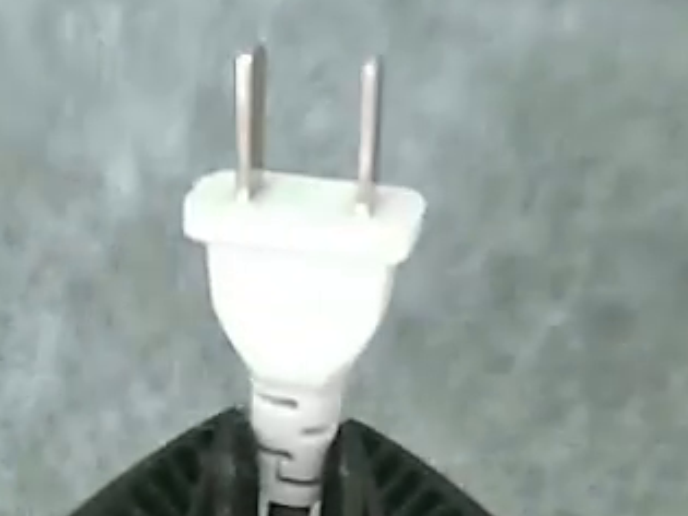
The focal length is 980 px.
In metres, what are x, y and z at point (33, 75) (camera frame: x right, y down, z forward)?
(-0.063, -0.037, 0.204)

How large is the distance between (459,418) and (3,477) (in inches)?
4.05

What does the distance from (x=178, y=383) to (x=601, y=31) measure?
12.8cm

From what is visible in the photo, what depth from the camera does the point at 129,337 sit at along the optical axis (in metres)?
0.21

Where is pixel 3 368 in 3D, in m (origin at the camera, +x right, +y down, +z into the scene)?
(-0.072, 0.023, 0.208)

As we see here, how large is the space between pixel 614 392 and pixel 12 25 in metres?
0.16

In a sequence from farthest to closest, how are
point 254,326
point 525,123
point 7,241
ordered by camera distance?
1. point 525,123
2. point 7,241
3. point 254,326

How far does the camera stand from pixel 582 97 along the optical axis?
9.19 inches

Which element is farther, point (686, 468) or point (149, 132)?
point (686, 468)

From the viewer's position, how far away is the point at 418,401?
0.754 feet

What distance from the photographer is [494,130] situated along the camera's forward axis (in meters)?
0.23

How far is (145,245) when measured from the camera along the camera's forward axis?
21.3cm

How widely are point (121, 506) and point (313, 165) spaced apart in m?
0.12

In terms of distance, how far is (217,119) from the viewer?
0.21 meters

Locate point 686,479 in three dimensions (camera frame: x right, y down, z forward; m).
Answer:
(0.088, 0.057, 0.250)

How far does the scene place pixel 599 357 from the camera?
0.24 metres

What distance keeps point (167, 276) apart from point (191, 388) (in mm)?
25

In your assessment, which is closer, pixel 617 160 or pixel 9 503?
pixel 9 503

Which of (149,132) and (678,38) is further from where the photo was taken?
(678,38)

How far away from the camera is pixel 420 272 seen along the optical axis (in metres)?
0.23

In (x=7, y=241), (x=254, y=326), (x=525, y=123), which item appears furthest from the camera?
(x=525, y=123)

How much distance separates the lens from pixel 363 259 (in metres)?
0.10

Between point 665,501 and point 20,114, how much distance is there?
0.589ft
